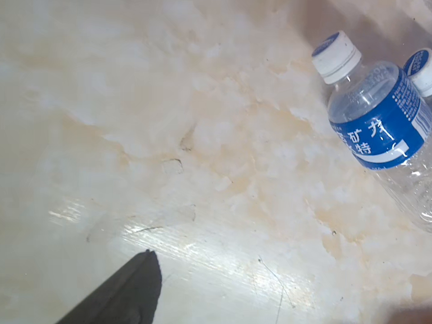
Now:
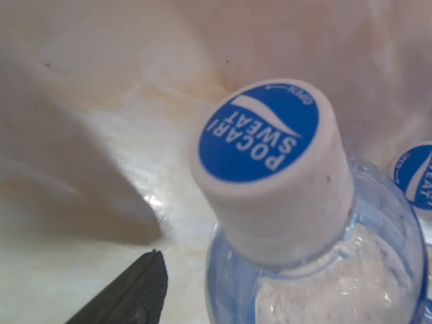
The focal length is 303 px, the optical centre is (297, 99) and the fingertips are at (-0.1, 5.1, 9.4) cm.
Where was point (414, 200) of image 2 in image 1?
[410, 73]
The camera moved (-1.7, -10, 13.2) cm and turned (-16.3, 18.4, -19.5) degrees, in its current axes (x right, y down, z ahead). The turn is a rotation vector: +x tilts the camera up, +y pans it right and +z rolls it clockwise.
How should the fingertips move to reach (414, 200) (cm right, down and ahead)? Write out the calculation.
In image 1: (410, 73)
Lens distortion: small
Without the rotation = (410, 73) rotated by (16.3, -18.4, 19.5) degrees = (329, 11)
Disparity in y = 11 - 200 = -189 px
Pixels from centre = 11 - 99 = -88 px
Depth = (focal length * move down - pixels from centre * move ahead) / disparity = (303 * (-10) - (-88) * 13.2) / (-189) = (-3030 - (-1161.6)) / (-189) = -1868.4 / (-189) = 9.9 cm
Right of the camera ~ 3.8 cm
Down from the camera ~ 3.1 cm
From the fingertips = (right, down, depth) - fingertips = (3.8, 3.1, 9.9) - (-0.1, 5.1, 9.4) = (3.9, -2.0, 0.5) cm
Between the fingers? maybe
